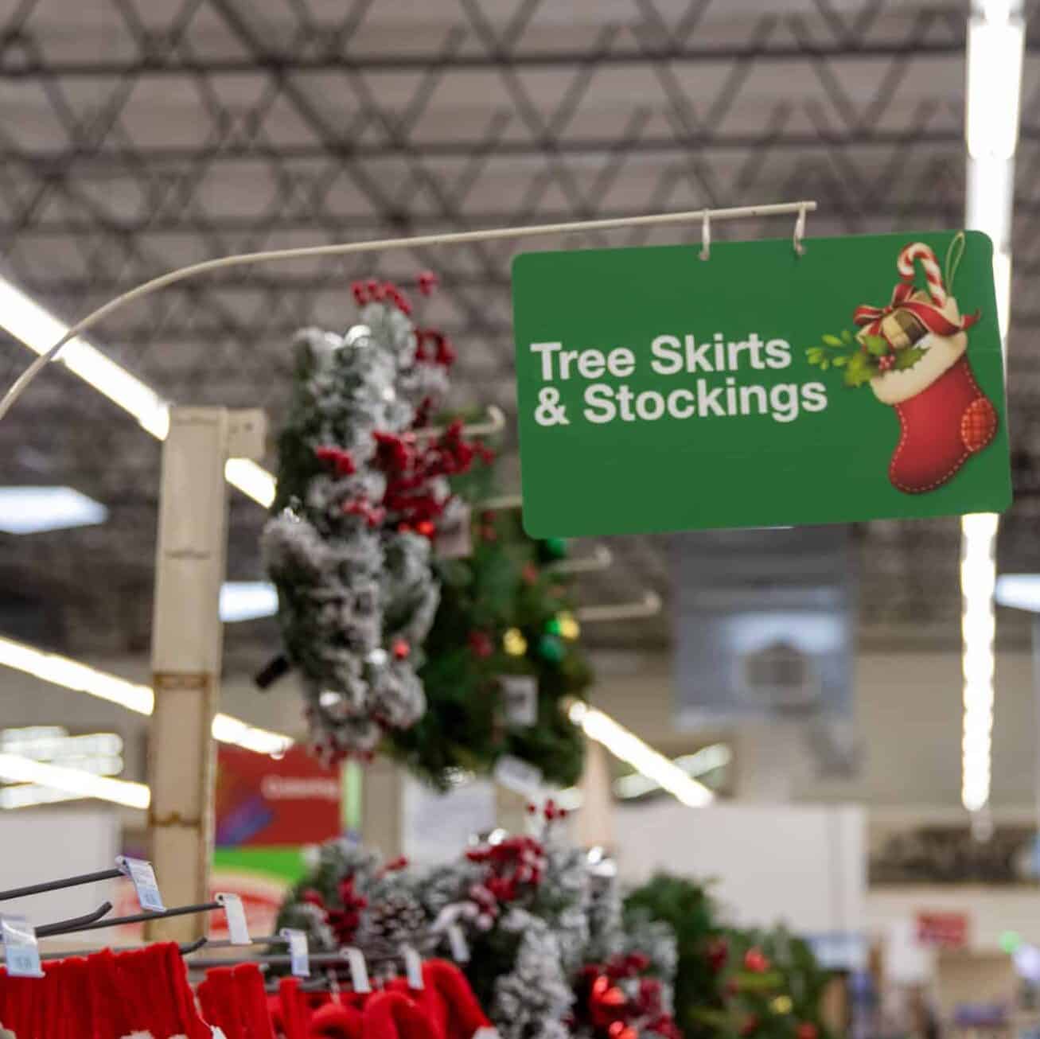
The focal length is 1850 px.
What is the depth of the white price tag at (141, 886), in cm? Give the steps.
Endpoints: (126, 856), (158, 912)
Actual span ≈ 9.5 cm
Span in the image = √((158 - 126)² + (912 - 856)²) = 64 px
Depth = focal length × actual span / span in the image = 1850 × 9.5 / 64 = 274.6 cm
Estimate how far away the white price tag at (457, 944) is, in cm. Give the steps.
Endpoints: (453, 924), (464, 965)
Actual span ≈ 10.0 cm
Span in the image = √((464 - 453)² + (965 - 924)²) = 42 px
Depth = focal length × actual span / span in the image = 1850 × 10.0 / 42 = 440.5 cm
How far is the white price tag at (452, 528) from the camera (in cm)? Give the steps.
Endpoints: (455, 499), (456, 558)
Actual span ≈ 15.3 cm
Span in the image = √((456 - 455)² + (558 - 499)²) = 59 px
Depth = focal length × actual span / span in the image = 1850 × 15.3 / 59 = 479.7 cm
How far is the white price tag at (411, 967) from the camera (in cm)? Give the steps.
Endpoints: (408, 945), (417, 990)
Actual span ≈ 9.7 cm
Span in the image = √((417 - 408)² + (990 - 945)²) = 46 px
Depth = focal length × actual span / span in the image = 1850 × 9.7 / 46 = 390.1 cm
